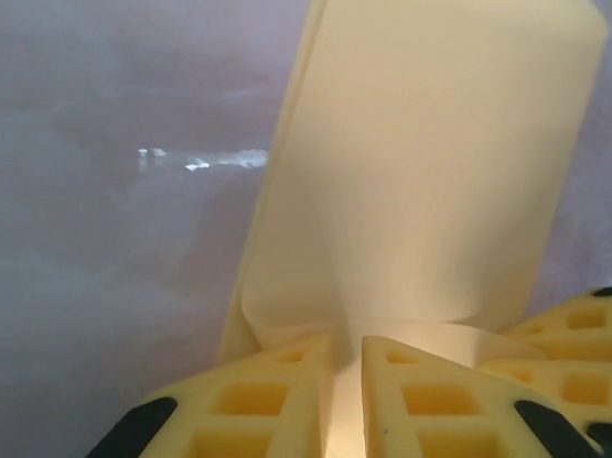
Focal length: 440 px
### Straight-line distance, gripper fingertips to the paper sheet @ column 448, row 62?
The separation between the fingertips and the paper sheet @ column 448, row 62 measures 2.8 inches.

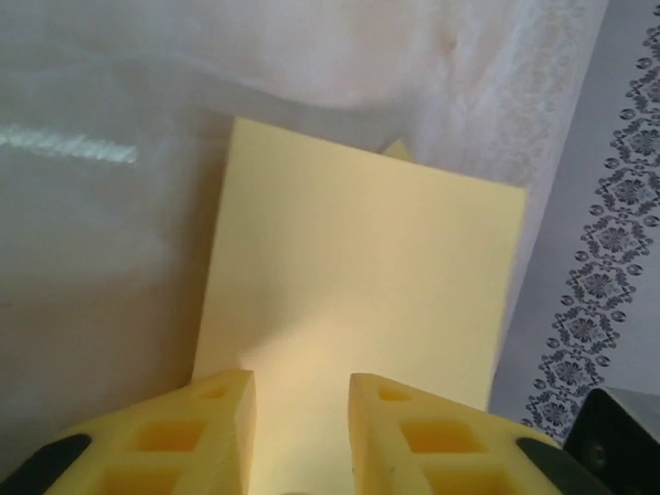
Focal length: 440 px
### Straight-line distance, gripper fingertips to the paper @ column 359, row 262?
The separation between the fingertips and the paper @ column 359, row 262 measures 1.3 inches.

